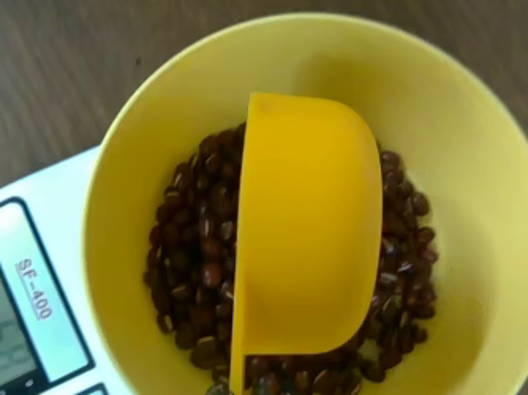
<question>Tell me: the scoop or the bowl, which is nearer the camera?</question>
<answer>The scoop is in front.</answer>
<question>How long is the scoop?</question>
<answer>Around 5.8 cm long.</answer>
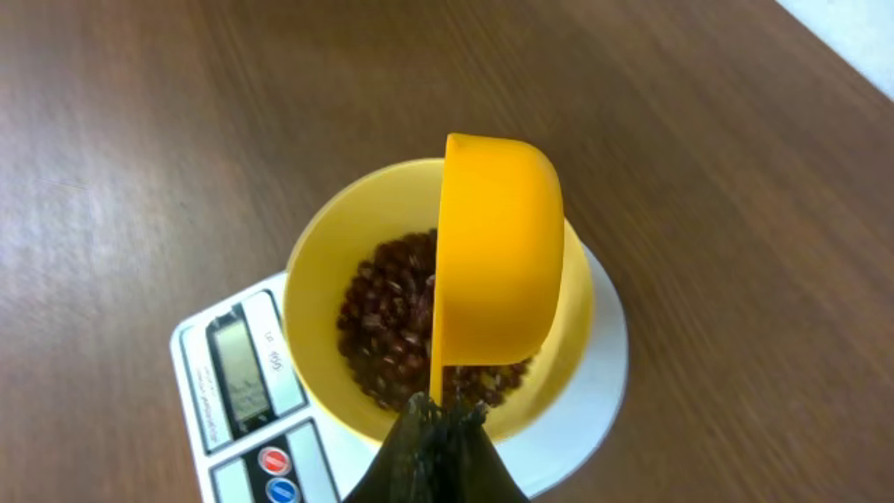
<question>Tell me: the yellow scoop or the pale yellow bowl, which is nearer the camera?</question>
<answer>The yellow scoop is in front.</answer>
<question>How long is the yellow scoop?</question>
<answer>Around 5.6 cm long.</answer>
